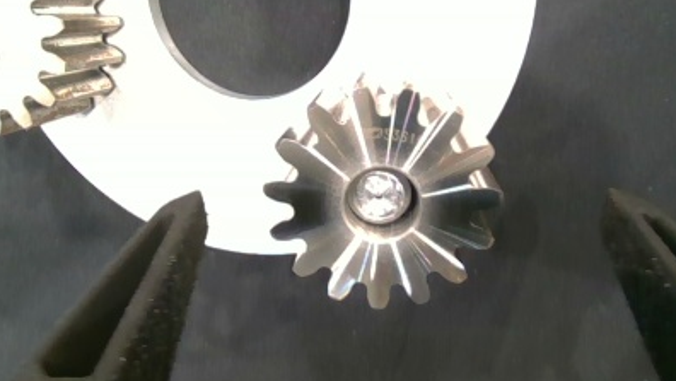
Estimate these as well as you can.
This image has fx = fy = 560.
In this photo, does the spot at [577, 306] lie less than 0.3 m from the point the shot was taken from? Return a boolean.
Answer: True
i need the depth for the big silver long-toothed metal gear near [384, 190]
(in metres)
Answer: 0.112
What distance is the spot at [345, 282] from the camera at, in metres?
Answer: 0.118
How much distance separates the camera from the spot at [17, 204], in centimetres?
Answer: 17.5
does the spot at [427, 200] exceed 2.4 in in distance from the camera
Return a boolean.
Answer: True
